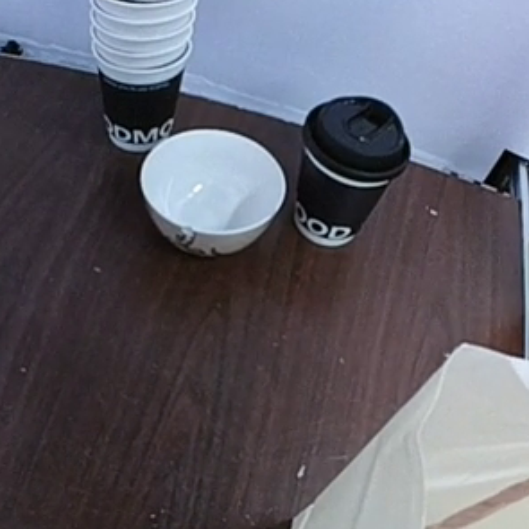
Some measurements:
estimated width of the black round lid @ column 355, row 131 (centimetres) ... 8
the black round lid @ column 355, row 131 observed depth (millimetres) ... 448
